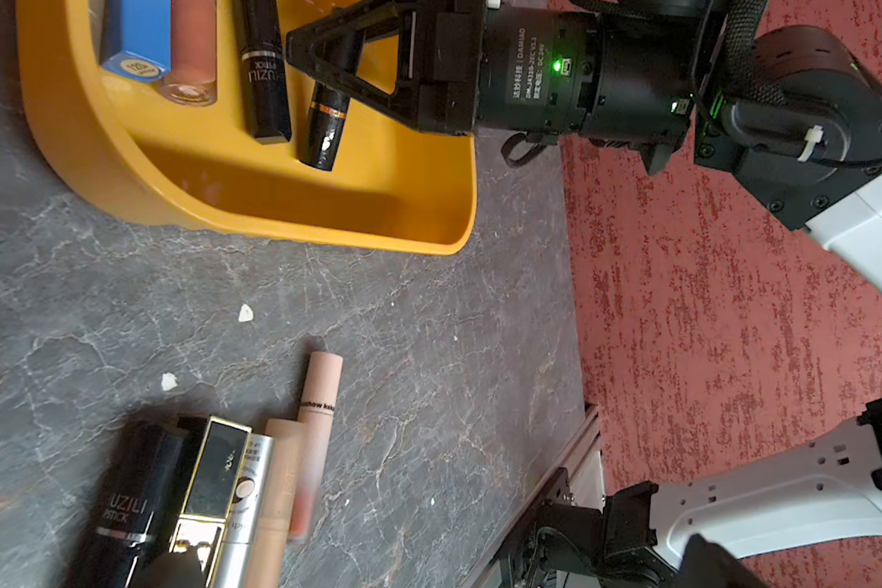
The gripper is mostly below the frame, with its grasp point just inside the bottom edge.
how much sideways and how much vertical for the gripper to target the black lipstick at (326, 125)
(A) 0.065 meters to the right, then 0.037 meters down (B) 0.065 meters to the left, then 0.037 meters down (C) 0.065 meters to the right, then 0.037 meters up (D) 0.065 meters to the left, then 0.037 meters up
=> D
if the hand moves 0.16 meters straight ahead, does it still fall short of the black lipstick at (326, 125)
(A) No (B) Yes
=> B
